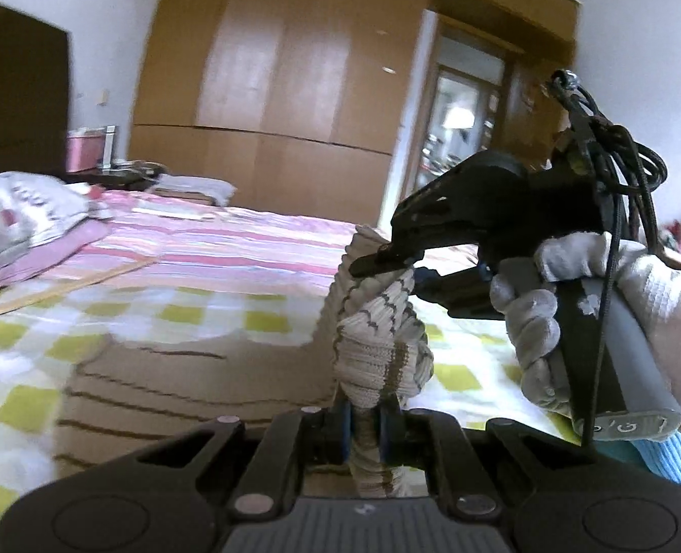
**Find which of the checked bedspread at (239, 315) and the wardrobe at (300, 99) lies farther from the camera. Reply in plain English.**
Looks like the wardrobe.

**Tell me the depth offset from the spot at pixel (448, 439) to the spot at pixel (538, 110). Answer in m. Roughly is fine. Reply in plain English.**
The spot at pixel (538, 110) is farther by 2.4 m.

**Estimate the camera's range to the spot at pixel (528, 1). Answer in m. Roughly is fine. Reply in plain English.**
Roughly 2.1 m from the viewpoint.

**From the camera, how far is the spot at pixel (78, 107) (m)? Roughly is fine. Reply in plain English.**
Roughly 1.3 m.

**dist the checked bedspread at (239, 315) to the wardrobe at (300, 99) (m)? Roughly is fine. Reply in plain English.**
2.0 m or so.

